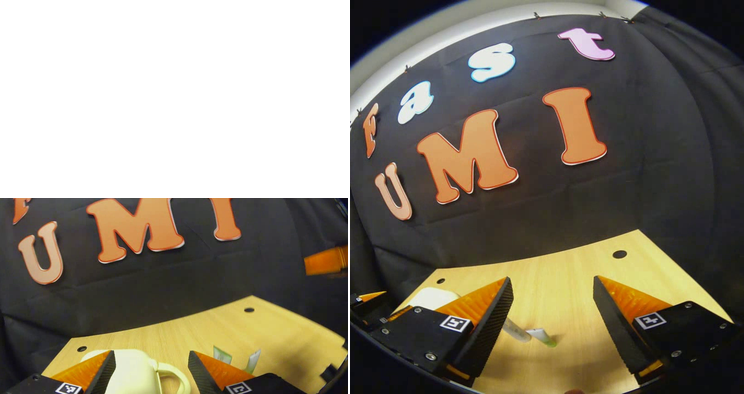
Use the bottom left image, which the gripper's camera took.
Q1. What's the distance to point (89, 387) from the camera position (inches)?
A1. 2.5 in

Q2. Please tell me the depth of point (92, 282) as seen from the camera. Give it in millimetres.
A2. 539 mm

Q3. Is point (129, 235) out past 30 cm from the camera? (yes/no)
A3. yes

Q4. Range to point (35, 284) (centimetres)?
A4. 47.2 cm

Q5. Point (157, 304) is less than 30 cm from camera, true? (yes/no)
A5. no

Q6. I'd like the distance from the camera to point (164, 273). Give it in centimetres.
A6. 59.9 cm

